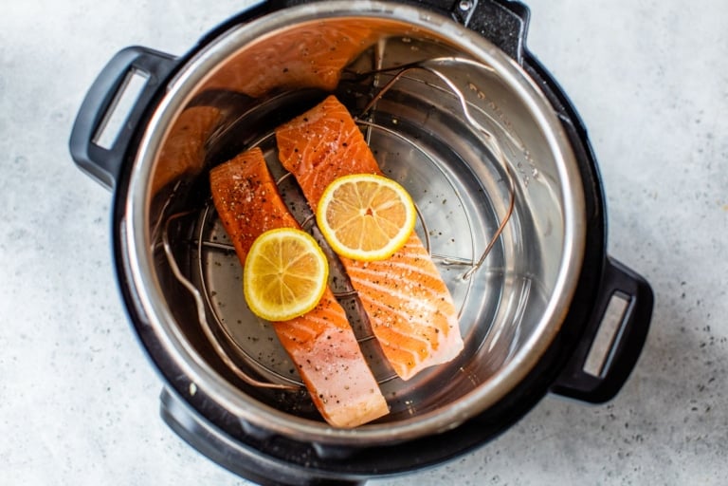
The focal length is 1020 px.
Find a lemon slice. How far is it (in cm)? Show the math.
Pixel: (366, 216)
Edge pixels: (316, 211), (414, 222)
Size in the image = √((414 - 316)² + (222 - 211)²) = 99 px
Actual size ≈ 6.1 cm
Depth = focal length · actual size / size in the image = 1020 · 6.1 / 99 = 62.8 cm
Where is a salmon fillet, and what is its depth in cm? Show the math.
Pixel: (382, 282)
Edge pixels: (304, 113), (437, 364)
Size in the image = √((437 - 304)² + (364 - 113)²) = 284 px
Actual size ≈ 17.6 cm
Depth = focal length · actual size / size in the image = 1020 · 17.6 / 284 = 63.2 cm
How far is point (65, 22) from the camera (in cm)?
68.4
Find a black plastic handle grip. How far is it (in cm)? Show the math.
Pixel: (105, 103)
Edge pixels: (84, 170), (147, 48)
Size in the image = √((147 - 84)² + (170 - 48)²) = 137 px
Actual size ≈ 7.4 cm
Depth = focal length · actual size / size in the image = 1020 · 7.4 / 137 = 55.1 cm
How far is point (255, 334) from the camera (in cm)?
64.2
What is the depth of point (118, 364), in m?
0.665
